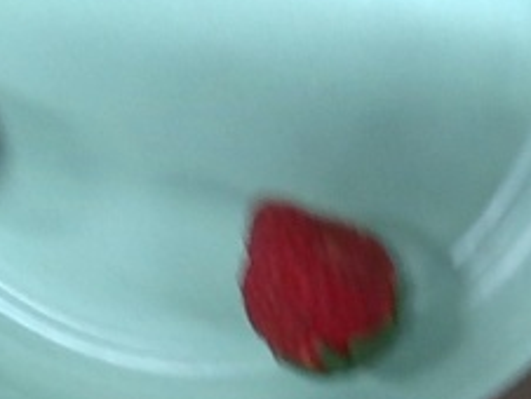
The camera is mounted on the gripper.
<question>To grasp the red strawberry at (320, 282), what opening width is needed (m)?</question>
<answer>0.031 meters or so.</answer>
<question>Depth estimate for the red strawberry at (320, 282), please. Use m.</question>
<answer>That's 0.174 meters.</answer>
